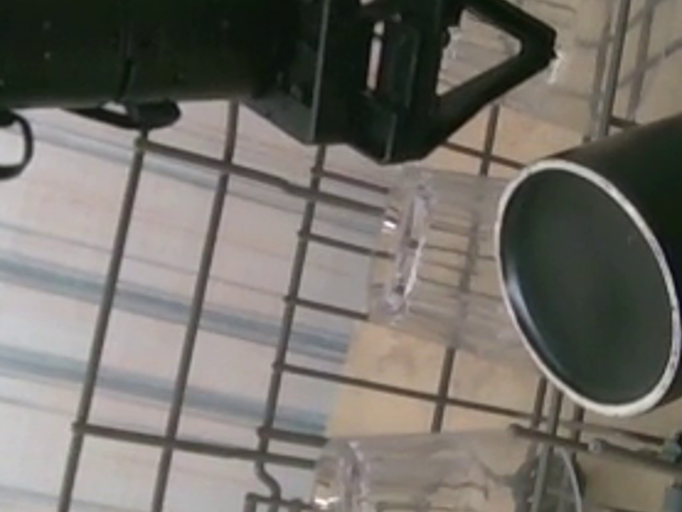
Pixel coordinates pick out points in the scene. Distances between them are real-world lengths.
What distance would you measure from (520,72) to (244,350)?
52.6 centimetres

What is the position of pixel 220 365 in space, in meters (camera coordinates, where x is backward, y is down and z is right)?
(-0.829, 0.094, -0.104)

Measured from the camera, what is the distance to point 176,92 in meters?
0.322

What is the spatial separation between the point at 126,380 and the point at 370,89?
54.5 cm

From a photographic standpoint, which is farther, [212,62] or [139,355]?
[139,355]

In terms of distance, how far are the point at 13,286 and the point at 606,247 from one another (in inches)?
23.54

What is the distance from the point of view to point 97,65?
301mm

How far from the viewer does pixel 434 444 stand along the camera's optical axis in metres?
0.386

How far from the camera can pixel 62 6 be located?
0.289 meters

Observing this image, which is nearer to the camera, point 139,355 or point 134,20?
point 134,20

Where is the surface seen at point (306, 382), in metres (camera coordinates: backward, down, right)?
(-0.849, 0.112, -0.031)

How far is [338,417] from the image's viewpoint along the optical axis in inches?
30.57

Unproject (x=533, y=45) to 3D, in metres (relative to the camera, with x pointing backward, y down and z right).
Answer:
(-0.344, -0.074, 0.067)

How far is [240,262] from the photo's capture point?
825 mm

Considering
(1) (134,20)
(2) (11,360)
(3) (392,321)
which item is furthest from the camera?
(2) (11,360)

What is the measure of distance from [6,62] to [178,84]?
57mm

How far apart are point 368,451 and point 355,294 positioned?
476mm

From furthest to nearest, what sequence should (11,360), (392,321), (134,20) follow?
1. (11,360)
2. (392,321)
3. (134,20)

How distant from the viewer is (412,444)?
0.384m

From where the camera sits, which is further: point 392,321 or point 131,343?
point 131,343

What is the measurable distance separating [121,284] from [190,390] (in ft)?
0.357

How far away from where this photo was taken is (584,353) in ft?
0.975

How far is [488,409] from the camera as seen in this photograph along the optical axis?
0.537 metres
